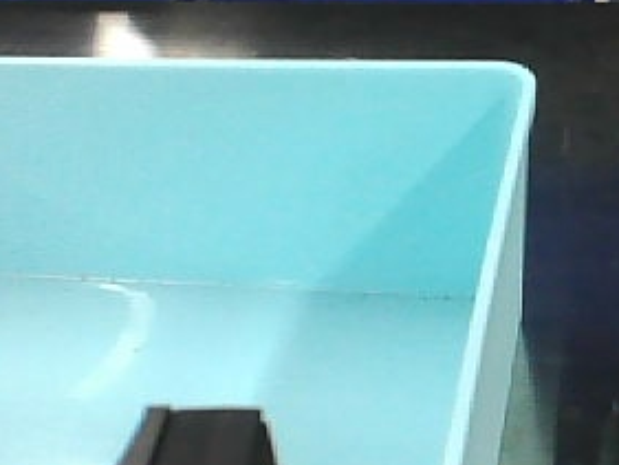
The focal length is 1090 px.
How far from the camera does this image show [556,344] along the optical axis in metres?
0.397

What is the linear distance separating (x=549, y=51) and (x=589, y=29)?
31 mm

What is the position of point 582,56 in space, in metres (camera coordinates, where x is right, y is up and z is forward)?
(0.140, 0.091, 0.548)

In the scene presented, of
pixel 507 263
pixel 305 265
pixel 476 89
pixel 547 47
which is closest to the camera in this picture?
pixel 507 263

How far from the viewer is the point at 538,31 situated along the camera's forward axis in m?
0.576

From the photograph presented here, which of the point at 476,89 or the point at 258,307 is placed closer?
the point at 476,89

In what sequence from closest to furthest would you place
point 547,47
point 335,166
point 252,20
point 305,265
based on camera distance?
point 335,166
point 305,265
point 547,47
point 252,20

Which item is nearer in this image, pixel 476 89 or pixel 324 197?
pixel 476 89

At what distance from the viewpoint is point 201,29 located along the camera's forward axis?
64.0cm

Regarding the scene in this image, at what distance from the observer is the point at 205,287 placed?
1.479ft

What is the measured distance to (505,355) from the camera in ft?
1.142

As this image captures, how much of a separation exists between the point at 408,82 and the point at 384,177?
0.135 ft

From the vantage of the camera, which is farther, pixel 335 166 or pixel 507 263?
pixel 335 166

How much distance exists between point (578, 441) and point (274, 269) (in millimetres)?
140

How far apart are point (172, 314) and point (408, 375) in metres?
0.102

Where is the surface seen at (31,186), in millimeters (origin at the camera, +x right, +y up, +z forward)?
(-108, 19, 445)

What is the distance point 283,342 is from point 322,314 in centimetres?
2.0

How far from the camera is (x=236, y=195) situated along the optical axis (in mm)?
420

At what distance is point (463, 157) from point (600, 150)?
0.418 ft

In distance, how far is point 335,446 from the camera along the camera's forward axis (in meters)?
0.376

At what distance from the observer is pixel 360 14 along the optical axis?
0.625 metres

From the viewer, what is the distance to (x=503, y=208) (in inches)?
12.05

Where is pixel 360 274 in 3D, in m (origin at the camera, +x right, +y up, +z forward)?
(0.020, -0.016, 0.428)
